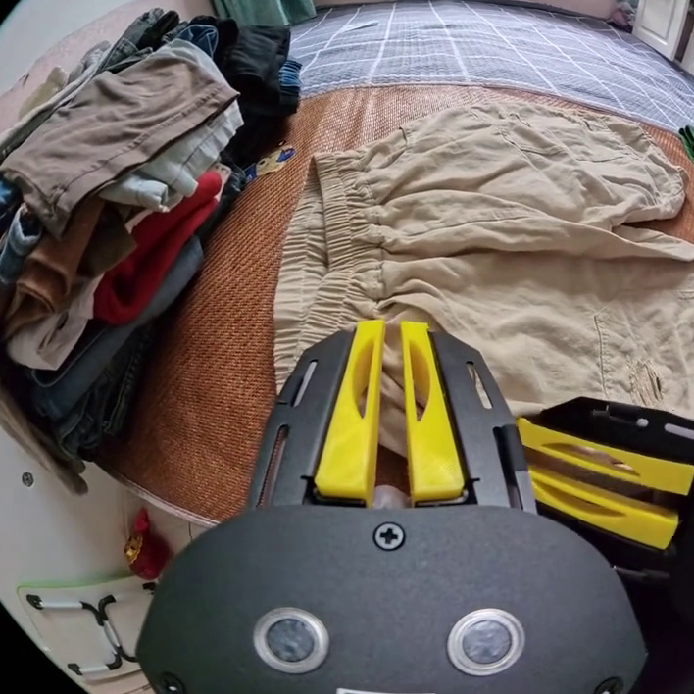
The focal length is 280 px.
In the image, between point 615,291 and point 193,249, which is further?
point 193,249

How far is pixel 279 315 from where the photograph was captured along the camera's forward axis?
455 mm

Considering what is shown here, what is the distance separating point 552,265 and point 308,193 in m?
0.52

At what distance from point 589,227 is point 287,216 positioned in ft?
2.01

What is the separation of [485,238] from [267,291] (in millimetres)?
398

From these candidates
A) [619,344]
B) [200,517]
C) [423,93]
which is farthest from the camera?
[423,93]

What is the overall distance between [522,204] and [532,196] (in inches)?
1.18

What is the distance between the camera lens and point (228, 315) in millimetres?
512

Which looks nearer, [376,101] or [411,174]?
[411,174]

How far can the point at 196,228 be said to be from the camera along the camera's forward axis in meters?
0.49

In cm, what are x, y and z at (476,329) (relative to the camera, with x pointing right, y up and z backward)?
(18.5, 2.3, -36.6)

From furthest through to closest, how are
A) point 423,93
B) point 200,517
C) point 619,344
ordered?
point 423,93
point 200,517
point 619,344

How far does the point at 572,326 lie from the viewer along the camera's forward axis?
1.094 feet

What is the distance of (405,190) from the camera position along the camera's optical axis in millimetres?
467

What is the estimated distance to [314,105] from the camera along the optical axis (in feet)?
2.39

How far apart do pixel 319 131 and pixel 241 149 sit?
24.5cm

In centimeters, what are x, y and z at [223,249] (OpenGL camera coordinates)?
(-29.3, 21.8, -59.3)

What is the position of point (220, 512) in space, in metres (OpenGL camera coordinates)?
(-0.233, -0.290, -0.421)

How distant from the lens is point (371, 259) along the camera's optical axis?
1.419 ft

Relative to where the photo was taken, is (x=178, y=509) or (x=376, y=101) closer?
(x=178, y=509)

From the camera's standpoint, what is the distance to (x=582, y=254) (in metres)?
0.35

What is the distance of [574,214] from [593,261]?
111 millimetres

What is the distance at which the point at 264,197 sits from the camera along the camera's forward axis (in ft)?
2.01
